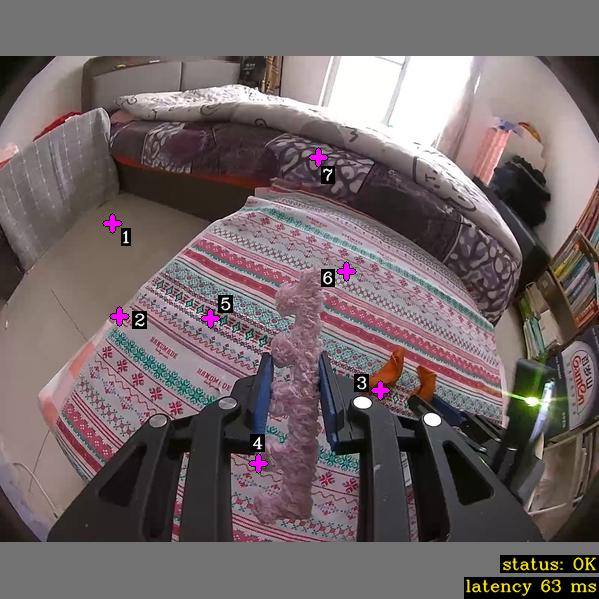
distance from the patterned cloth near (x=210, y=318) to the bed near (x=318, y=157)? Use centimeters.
About 47.3 centimeters.
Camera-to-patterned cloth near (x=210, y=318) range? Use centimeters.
About 27.3 centimeters.
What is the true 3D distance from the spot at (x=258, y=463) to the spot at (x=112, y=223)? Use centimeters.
About 107.4 centimeters.
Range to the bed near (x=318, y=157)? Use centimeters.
About 49.3 centimeters.
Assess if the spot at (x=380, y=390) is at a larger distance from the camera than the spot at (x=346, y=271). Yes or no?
No.
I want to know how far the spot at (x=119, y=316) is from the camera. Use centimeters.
About 24.2 centimeters.
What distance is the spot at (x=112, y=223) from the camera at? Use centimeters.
About 73.8 centimeters.
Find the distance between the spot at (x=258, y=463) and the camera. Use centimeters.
About 18.9 centimeters.
